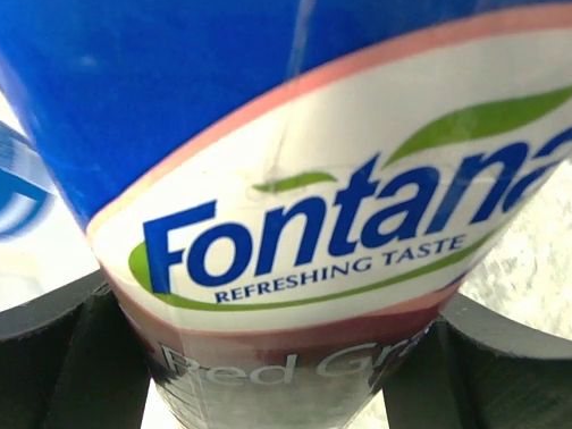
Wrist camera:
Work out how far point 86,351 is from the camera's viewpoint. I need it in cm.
Maybe 8.8 cm.

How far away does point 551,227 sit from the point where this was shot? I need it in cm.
About 39.0 cm from the camera.

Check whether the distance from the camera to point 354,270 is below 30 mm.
No

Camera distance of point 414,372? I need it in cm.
Close to 9.3 cm.

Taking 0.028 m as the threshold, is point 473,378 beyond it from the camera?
Yes

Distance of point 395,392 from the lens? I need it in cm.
The depth is 11.0 cm.

